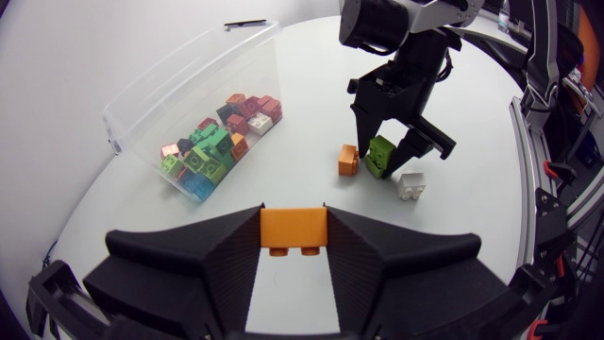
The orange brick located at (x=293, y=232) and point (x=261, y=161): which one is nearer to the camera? orange brick located at (x=293, y=232)
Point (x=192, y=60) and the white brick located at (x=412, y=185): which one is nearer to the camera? white brick located at (x=412, y=185)
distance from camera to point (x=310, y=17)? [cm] 99.3
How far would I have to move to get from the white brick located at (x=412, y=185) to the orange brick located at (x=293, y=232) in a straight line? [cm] 20.2
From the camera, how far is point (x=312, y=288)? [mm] 208
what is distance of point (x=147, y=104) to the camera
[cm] 30.6
